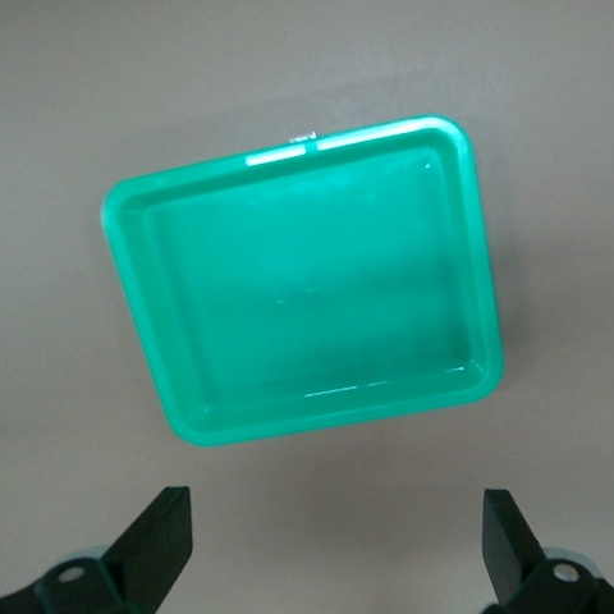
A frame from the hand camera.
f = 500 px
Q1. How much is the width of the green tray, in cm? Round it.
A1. 33 cm

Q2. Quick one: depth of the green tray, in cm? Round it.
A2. 48 cm

